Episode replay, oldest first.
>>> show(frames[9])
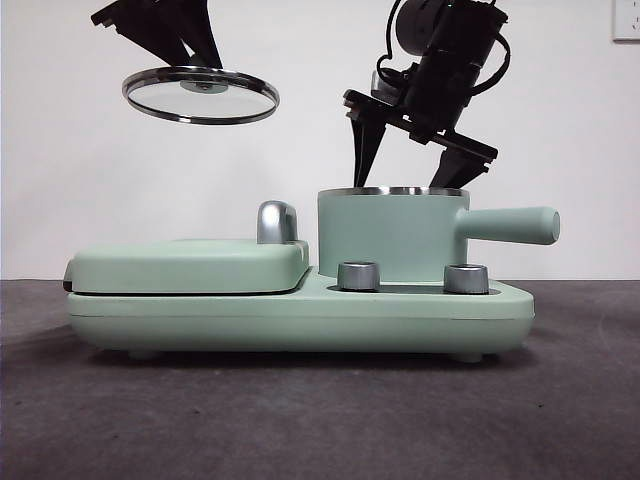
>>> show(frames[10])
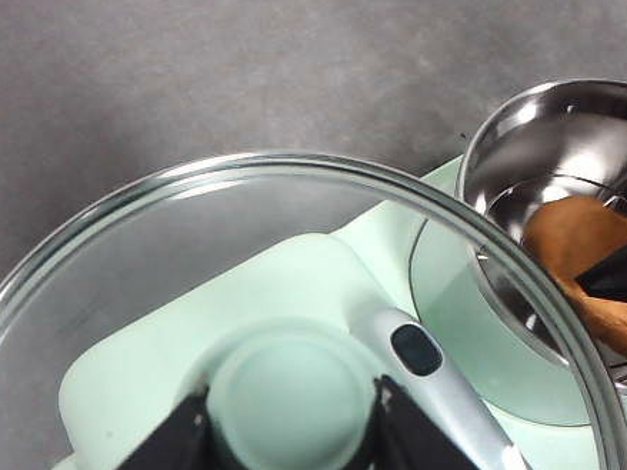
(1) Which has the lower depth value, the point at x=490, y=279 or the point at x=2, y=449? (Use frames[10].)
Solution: The point at x=490, y=279.
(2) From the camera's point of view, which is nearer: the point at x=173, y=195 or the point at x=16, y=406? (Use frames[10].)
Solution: The point at x=173, y=195.
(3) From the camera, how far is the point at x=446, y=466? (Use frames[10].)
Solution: 87 mm.
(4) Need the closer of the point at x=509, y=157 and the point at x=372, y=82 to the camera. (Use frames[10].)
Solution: The point at x=509, y=157.
